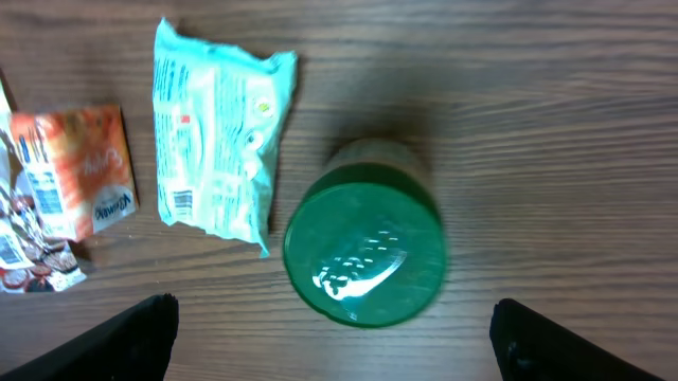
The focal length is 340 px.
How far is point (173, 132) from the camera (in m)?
0.19
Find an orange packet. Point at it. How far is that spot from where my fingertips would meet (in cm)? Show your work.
Where the fingertips would meet: at (335, 315), depth ≈ 9.5 cm
Orange packet: at (69, 143), depth ≈ 18.6 cm
Forward = object depth − fingertip depth = 18.6 − 9.5 = 9.1 cm
Right of the fingertips ≈ -14.6 cm
Down from the fingertips ≈ -6.0 cm
Straight-line distance = √(forward² + right² + down²) = √(9.1² + (-14.6)² + (-6.0)²) = 18.2 cm
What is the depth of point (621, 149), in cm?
18.1
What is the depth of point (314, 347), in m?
0.26
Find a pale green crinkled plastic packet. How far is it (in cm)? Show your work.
Position in the image: (222, 90)
Opposite edges: (155, 128), (277, 147)
Size in pixels = √((277 − 155)² + (147 − 128)²) = 123 px
Actual size ≈ 6.8 cm
Distance from the camera = focal length × actual size / size in pixels = 340 × 6.8 / 123 = 18.8 cm
